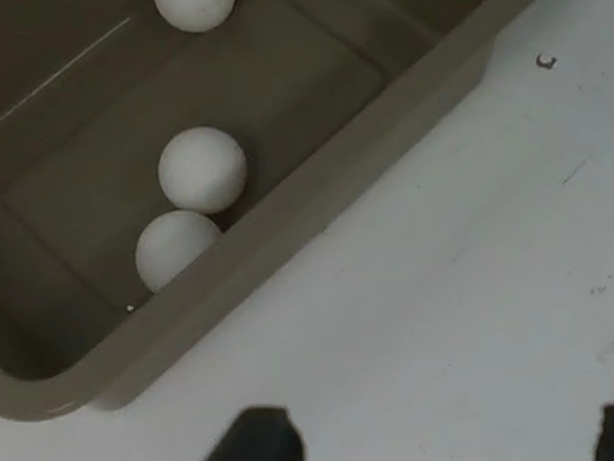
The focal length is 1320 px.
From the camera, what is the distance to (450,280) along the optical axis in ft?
1.905

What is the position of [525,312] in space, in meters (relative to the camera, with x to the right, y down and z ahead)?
(0.094, 0.036, 0.567)

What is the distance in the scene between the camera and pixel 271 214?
0.501 m

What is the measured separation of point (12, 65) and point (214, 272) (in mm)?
214

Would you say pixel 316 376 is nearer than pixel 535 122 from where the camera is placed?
Yes

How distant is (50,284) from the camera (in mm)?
609

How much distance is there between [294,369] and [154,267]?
0.074 m

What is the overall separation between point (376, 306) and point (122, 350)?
0.136 meters

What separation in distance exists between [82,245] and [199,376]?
0.091 metres

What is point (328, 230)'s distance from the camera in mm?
603

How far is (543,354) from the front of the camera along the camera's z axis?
0.557 metres

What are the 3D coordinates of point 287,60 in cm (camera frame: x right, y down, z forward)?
(-1.0, -8.4, 65.5)

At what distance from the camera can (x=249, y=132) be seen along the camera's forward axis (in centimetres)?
63.6

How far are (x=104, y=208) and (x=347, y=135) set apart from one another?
15.9cm

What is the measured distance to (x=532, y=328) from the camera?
0.564 meters

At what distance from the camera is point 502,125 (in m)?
0.618

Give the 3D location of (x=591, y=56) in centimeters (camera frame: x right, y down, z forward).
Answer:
(13.8, -8.5, 63.1)

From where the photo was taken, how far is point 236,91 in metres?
0.649

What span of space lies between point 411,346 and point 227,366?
3.14 inches

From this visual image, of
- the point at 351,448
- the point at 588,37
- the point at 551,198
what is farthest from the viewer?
the point at 588,37

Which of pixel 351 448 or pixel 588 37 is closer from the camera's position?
pixel 351 448

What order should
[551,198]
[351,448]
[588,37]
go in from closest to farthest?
[351,448], [551,198], [588,37]
